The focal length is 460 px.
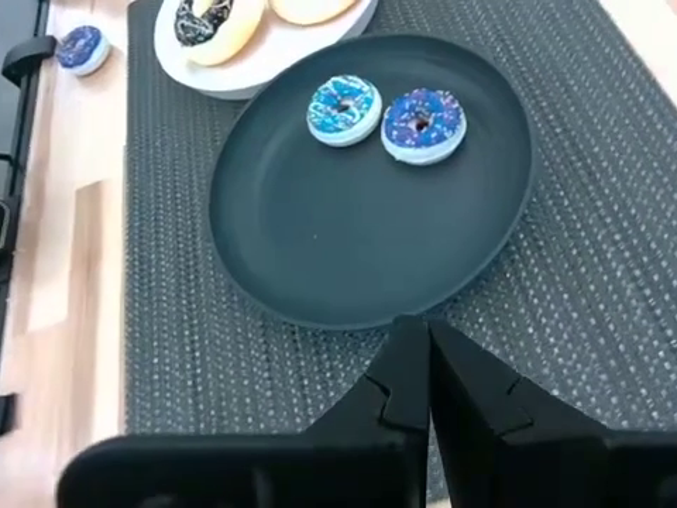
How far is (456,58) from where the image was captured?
10.81 inches

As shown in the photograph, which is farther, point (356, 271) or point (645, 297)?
point (356, 271)

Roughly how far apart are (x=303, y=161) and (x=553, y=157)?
15.4cm

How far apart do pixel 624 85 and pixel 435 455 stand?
233 mm

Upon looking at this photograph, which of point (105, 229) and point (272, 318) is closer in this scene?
point (272, 318)

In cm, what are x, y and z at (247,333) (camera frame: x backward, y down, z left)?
(-27.7, 4.7, 5.3)

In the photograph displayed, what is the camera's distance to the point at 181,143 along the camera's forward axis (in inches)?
14.36

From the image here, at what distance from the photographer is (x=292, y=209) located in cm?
29.2

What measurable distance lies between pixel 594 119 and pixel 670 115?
39 mm

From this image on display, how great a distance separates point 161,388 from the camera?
0.932 feet

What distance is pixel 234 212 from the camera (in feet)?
0.97

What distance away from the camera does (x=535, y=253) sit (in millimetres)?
234

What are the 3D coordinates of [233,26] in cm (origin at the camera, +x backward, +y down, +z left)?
(-34.3, -16.6, 7.6)

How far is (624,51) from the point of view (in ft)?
0.86

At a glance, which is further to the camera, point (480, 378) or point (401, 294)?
point (401, 294)

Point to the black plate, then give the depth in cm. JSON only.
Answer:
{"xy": [282, 242], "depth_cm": 28.3}

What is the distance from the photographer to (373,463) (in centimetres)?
3.5

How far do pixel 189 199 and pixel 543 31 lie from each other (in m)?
0.27
